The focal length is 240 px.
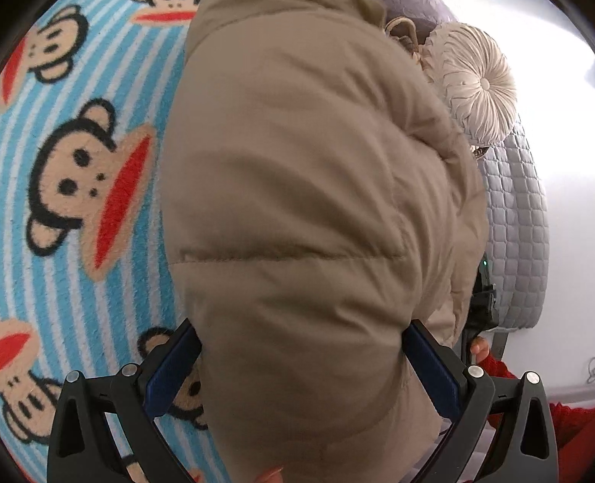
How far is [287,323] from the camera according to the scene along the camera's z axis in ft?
0.218

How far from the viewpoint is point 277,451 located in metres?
0.074

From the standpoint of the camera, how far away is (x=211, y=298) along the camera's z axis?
0.227 ft

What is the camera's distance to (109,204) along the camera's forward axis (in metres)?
0.082

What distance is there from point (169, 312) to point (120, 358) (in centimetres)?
3.7

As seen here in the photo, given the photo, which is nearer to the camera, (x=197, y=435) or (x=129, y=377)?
(x=129, y=377)

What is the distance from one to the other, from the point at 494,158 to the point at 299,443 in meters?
1.188

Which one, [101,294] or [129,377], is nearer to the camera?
[129,377]

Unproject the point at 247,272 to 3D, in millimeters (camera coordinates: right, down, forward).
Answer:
(-15, 9, 67)

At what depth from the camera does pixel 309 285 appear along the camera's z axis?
0.066 m

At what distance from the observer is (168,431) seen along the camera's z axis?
85 mm

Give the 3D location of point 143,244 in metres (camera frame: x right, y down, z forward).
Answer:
(-0.072, 0.001, 0.094)

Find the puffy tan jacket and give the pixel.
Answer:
[300,205]

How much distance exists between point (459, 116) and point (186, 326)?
0.671m

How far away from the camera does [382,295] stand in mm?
74

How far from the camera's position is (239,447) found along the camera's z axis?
0.077 meters

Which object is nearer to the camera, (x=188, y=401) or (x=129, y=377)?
(x=129, y=377)
